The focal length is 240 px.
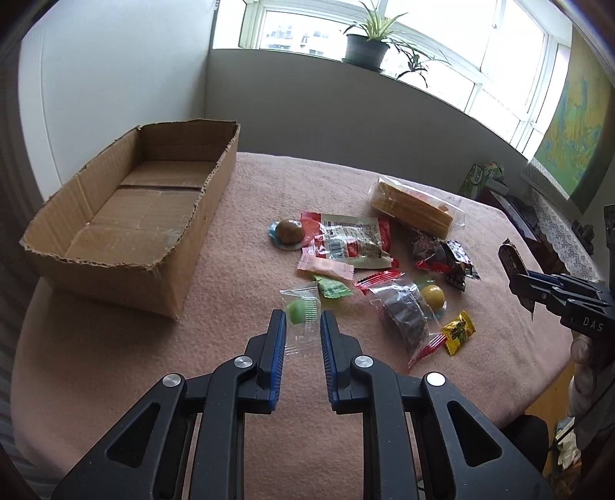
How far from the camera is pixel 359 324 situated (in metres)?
0.183

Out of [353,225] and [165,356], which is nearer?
[165,356]

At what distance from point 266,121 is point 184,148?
0.505 m

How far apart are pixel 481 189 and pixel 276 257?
1014mm

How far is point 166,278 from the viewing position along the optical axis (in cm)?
12.0

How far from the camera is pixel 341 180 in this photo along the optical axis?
13.49 inches

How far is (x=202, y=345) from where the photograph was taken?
5.71 inches

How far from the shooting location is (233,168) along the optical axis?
30.3 cm

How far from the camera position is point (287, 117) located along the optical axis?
0.693 metres

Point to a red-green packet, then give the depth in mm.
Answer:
[354, 239], 235 mm

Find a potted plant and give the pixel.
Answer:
(365, 48)

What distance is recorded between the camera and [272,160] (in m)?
0.342

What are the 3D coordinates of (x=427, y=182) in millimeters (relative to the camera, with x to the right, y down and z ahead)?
(541, -320, 894)

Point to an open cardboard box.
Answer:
(215, 200)

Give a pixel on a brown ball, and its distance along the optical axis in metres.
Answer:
[291,232], 0.225 metres

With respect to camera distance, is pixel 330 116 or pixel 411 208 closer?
pixel 411 208

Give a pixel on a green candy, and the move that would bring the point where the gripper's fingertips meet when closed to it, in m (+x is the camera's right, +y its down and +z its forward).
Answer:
(300,310), offset (-0.002, -0.004, 0.000)

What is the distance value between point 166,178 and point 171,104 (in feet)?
1.083

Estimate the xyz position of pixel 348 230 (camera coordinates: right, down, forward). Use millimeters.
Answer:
(48, -27, 250)

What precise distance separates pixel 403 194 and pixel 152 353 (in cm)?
27.8

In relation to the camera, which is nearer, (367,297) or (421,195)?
(367,297)

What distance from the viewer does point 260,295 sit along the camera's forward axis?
18.2 cm
